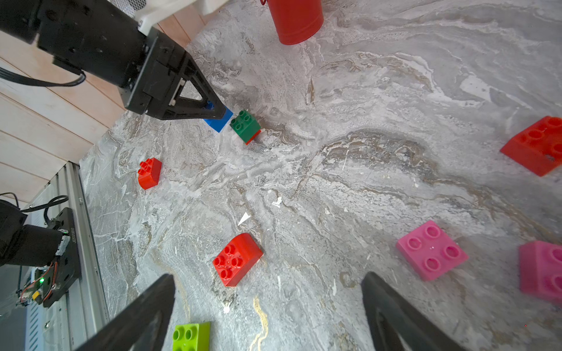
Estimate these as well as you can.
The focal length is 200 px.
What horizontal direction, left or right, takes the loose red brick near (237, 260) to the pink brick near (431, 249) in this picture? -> right
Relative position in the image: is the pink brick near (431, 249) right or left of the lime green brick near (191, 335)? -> right
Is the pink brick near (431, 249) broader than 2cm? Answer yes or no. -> Yes
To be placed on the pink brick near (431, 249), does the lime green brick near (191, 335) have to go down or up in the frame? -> up
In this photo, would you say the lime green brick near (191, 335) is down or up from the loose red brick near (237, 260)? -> down
